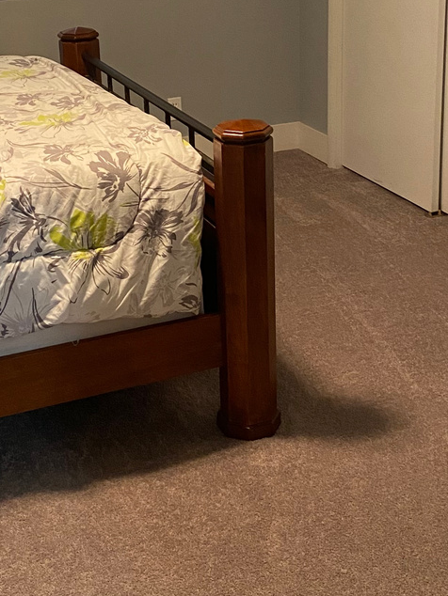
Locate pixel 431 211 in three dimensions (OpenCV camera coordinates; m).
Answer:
(0.84, -0.35, 4.24)

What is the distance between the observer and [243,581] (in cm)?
232

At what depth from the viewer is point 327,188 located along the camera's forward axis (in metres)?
4.57

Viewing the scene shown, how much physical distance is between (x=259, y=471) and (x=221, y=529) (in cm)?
25

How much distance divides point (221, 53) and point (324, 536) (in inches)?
111

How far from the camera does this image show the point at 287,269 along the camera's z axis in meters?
3.77

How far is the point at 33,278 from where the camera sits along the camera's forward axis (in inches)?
98.0

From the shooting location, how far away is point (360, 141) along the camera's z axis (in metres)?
4.65

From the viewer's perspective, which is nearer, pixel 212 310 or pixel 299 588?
pixel 299 588

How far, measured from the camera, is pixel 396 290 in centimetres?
361

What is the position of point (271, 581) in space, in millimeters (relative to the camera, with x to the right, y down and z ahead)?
(100, 592, 2323)

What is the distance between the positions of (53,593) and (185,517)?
0.37 m

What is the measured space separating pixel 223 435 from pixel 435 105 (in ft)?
6.07

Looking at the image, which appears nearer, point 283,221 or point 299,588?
point 299,588

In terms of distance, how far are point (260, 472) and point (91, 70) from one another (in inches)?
72.7

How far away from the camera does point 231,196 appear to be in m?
2.59

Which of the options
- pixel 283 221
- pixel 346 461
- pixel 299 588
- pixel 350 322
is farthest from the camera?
pixel 283 221

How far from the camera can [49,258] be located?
250 cm

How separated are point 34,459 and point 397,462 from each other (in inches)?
36.5

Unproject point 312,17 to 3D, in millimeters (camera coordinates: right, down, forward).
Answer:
(416, -1304, 4737)

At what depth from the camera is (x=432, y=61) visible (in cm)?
403

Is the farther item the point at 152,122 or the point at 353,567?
the point at 152,122

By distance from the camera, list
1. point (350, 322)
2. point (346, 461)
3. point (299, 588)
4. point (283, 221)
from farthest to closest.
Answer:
point (283, 221), point (350, 322), point (346, 461), point (299, 588)
